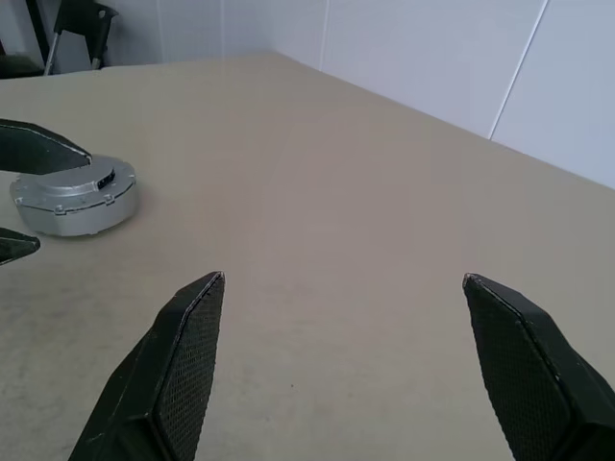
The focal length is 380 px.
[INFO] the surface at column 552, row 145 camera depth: 0.515 m.
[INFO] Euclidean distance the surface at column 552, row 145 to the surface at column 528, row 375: 0.552 m.
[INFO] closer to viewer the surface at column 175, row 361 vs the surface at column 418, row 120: The surface at column 175, row 361.
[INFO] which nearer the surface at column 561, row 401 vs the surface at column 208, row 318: The surface at column 561, row 401.
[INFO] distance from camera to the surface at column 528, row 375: 0.073 m.
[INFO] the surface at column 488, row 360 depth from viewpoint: 0.089 m.
